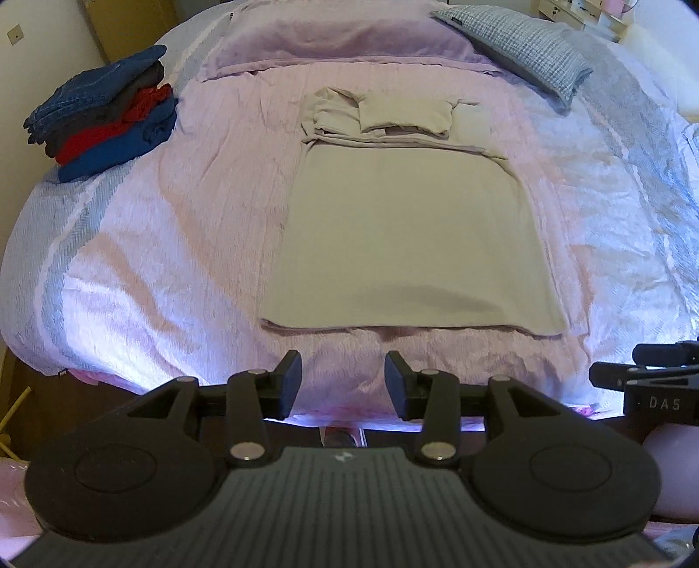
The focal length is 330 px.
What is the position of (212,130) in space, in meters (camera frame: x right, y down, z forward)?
(-0.271, -0.321, 0.550)

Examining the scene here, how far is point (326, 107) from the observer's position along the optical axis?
1.820 feet

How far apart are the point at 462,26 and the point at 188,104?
2.222ft

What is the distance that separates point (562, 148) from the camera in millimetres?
510

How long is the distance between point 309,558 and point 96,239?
0.584 metres

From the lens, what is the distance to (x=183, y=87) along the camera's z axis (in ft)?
2.007

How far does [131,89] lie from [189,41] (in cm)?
48.6

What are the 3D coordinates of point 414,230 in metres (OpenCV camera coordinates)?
(0.088, -0.083, 0.430)

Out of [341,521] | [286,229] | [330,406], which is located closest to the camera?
[341,521]

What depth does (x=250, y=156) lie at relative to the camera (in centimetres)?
50.8

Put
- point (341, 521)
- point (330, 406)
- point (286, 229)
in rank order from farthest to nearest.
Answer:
point (286, 229), point (330, 406), point (341, 521)

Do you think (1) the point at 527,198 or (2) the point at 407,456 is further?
(1) the point at 527,198

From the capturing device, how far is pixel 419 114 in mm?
535

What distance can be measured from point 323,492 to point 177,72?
0.942 m

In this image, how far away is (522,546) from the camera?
0.035 metres

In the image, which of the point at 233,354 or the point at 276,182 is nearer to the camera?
the point at 233,354

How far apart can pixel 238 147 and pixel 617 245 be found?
0.689 meters

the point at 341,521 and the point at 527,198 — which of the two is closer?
the point at 341,521

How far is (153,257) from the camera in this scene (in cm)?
42.0

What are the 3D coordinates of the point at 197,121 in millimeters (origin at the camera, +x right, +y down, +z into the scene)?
(-319, -360, 566)

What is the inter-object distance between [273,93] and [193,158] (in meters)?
0.227

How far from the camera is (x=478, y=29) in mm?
549

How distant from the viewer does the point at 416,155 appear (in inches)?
19.43
